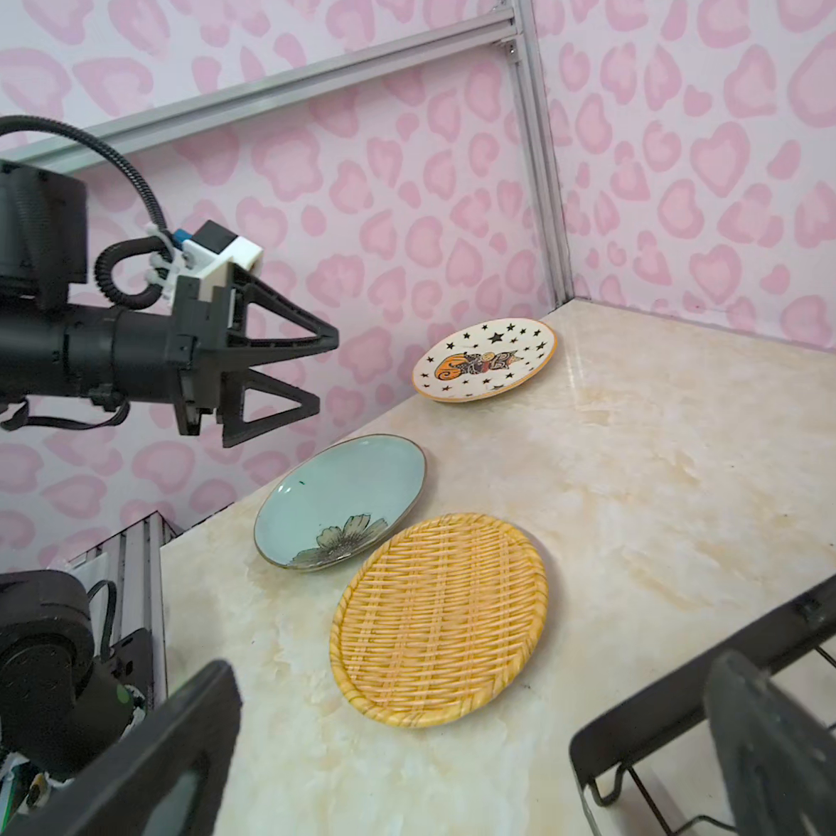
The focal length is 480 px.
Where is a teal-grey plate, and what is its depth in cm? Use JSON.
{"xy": [341, 501], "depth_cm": 54.5}
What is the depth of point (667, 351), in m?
0.62
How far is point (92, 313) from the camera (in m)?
0.30
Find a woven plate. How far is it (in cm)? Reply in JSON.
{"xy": [441, 611], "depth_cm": 39.0}
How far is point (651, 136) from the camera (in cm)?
62.4
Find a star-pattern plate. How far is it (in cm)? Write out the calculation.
Pixel: (497, 352)
Endpoints: (412, 380), (555, 339)
Apparent span = √((555 - 412)² + (380 - 339)²) = 149 px
Actual span ≈ 21.5 cm
Depth = focal length · actual span / apparent span = 480 · 21.5 / 149 = 69.3 cm
